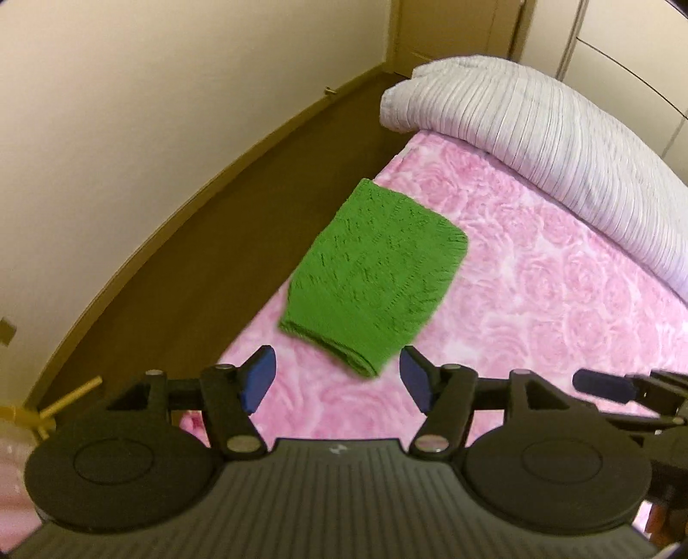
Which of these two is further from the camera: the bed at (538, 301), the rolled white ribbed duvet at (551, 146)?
In terms of distance to the camera, between the bed at (538, 301) and the rolled white ribbed duvet at (551, 146) the larger belongs to the rolled white ribbed duvet.
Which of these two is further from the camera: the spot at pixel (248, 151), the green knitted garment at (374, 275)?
In terms of distance to the camera, between the spot at pixel (248, 151) and the green knitted garment at (374, 275) the larger belongs to the spot at pixel (248, 151).
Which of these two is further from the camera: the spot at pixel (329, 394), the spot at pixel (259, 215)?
In terms of distance to the camera, between the spot at pixel (329, 394) and the spot at pixel (259, 215) the larger belongs to the spot at pixel (259, 215).
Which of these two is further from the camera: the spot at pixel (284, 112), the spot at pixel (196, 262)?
In terms of distance to the camera, between the spot at pixel (284, 112) and the spot at pixel (196, 262) the larger belongs to the spot at pixel (284, 112).
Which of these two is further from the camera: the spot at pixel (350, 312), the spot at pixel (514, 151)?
In terms of distance to the camera, between the spot at pixel (350, 312) and the spot at pixel (514, 151) the larger belongs to the spot at pixel (514, 151).
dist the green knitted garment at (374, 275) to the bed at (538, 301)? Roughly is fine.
A string stretched from the green knitted garment at (374, 275) to the bed at (538, 301) would measure 31 cm.
